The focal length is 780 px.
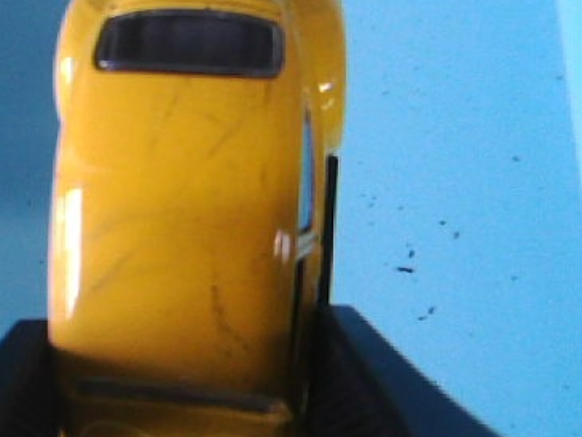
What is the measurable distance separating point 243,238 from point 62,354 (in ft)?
0.093

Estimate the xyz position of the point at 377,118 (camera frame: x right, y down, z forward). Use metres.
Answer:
(0.029, -0.033, 0.263)

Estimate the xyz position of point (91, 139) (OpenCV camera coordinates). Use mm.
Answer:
(-26, -10, 99)

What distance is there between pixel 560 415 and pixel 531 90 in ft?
0.337

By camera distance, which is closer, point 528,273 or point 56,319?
point 56,319

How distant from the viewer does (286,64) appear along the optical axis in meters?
0.100

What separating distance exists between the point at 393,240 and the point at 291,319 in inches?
6.35

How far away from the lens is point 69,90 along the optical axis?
4.05 inches

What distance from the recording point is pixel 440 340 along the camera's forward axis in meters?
0.260

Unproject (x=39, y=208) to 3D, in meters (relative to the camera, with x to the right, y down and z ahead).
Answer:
(-0.085, -0.003, 0.259)

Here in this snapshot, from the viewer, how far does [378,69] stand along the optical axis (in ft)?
0.867

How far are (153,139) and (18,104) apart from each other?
18.1 centimetres

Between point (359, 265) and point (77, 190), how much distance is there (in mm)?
170

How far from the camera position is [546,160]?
0.263m

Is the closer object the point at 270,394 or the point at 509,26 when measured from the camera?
the point at 270,394

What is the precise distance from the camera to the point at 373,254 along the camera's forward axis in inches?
10.28

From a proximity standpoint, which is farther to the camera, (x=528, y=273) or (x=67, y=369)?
(x=528, y=273)

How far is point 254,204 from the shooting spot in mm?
99

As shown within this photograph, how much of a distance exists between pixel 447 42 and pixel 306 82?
0.173 metres

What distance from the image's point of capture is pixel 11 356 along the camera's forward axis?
0.319 feet

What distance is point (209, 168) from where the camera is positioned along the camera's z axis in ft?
0.322
